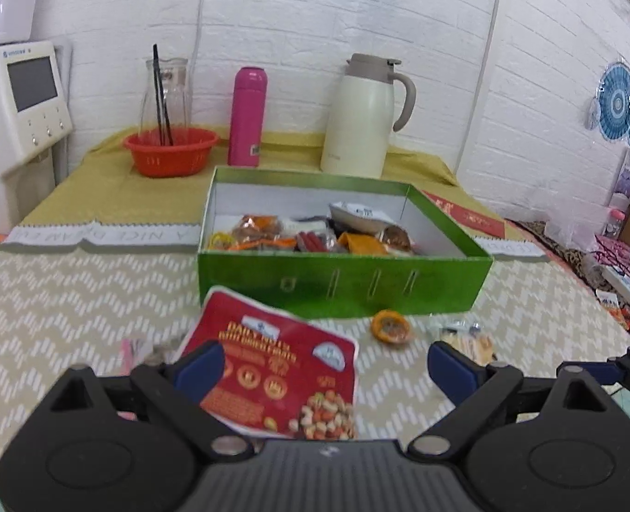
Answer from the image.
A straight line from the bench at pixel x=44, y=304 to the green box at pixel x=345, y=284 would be 11.3 in long.
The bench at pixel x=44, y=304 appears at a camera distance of 9.9 in.
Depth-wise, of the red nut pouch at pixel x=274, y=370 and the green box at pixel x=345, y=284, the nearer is the red nut pouch.
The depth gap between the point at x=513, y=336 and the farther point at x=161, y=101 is 7.5 in.
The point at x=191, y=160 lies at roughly 21.7 in from the camera.
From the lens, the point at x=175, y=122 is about 21.6 in away.
